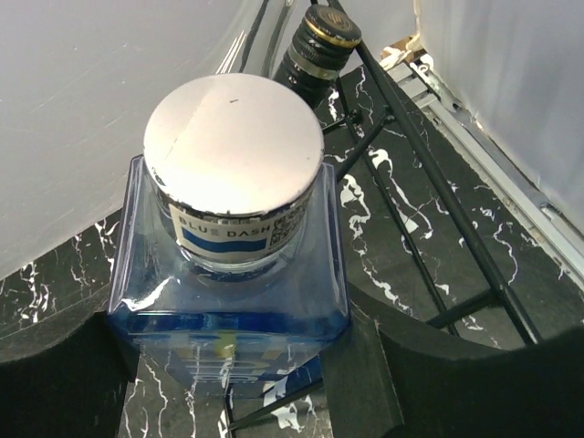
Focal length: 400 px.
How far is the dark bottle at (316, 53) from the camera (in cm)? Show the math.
Actual span: about 2.7 cm
Endpoints: (292, 38), (341, 68)
Span in pixels = sqrt((341 - 292)^2 + (68 - 38)^2) = 57 px
Depth = focal length * actual span / span in pixels = 400 * 2.7 / 57 = 18.9 cm
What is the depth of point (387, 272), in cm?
33.6
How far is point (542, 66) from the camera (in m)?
0.264
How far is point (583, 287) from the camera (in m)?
0.275
